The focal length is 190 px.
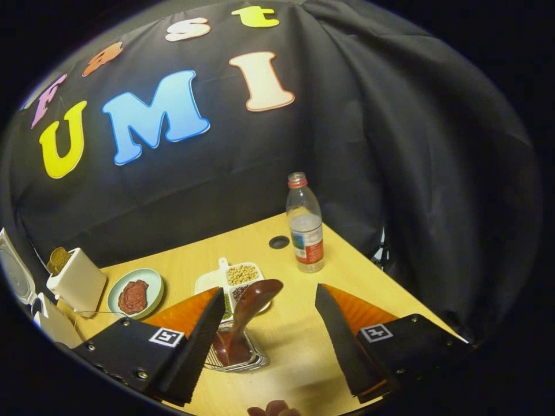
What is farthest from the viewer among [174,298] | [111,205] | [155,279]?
[111,205]

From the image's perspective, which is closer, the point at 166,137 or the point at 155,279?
the point at 155,279

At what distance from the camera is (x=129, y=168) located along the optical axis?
0.432 meters

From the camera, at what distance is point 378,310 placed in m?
0.087

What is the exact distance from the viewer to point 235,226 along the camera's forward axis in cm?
60.6

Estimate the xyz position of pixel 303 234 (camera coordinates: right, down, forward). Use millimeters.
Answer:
(43, 50, 305)

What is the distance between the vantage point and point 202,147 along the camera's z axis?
49.3cm

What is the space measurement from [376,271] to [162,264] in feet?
1.791

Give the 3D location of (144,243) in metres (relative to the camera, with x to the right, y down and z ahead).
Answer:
(-0.468, 0.142, 0.525)

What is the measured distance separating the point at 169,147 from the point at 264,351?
605 mm

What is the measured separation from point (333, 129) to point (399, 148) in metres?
0.231

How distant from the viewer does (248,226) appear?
0.550 m

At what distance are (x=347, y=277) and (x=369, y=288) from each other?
53 millimetres

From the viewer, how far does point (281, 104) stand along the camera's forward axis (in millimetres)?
513

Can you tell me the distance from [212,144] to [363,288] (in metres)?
0.560

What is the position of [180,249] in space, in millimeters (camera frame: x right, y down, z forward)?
(-294, 143, 499)

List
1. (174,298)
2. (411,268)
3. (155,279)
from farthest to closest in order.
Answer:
(411,268), (155,279), (174,298)

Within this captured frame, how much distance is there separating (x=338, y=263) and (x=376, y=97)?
59.9 cm

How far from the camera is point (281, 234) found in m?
0.479

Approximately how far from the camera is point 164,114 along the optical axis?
41.7 centimetres

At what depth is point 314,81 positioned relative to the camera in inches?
19.58

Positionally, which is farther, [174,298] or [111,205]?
[111,205]
